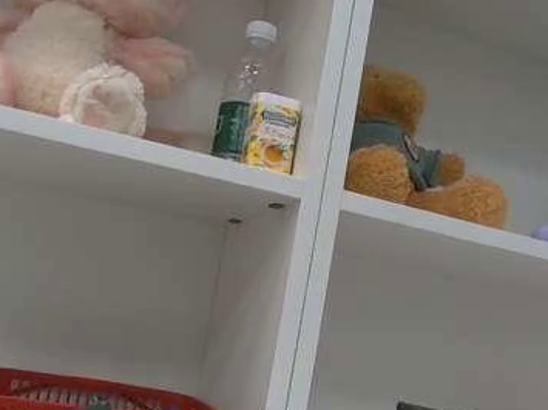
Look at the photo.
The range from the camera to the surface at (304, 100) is 59.1 cm.
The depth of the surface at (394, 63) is 87.3 cm.
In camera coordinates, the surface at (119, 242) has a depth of 70.8 cm.
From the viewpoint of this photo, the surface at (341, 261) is 80.7 cm away.
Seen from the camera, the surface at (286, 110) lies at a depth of 57.8 cm.
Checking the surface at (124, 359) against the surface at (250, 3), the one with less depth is the surface at (124, 359).
